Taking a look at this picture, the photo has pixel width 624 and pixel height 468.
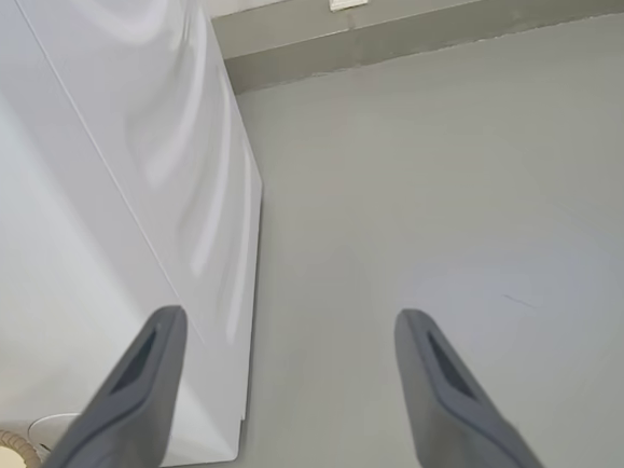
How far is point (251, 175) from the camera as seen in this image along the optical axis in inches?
24.30

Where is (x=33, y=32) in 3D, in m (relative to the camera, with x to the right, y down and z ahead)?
(-0.123, -0.089, 0.225)

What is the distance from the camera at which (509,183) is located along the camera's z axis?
59.1 cm

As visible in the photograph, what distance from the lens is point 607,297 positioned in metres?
0.463

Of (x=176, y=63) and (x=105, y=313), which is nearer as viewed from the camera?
(x=105, y=313)

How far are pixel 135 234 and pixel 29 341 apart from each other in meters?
0.090

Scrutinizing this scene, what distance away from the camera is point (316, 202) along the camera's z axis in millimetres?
638

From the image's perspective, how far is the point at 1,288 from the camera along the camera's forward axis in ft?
0.886

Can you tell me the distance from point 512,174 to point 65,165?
49.3 centimetres

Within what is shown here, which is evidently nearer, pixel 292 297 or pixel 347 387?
pixel 347 387

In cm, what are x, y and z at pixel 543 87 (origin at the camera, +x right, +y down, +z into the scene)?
(29.5, -18.6, 70.2)

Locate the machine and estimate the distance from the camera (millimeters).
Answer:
[17,119], 208 millimeters

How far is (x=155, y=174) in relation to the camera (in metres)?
0.339

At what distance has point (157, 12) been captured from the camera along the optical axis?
38.3 cm

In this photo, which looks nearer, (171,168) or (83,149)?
(83,149)

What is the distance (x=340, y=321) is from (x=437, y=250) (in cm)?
12.5

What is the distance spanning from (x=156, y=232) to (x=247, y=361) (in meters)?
0.197

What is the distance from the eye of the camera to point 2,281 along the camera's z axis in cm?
26.6
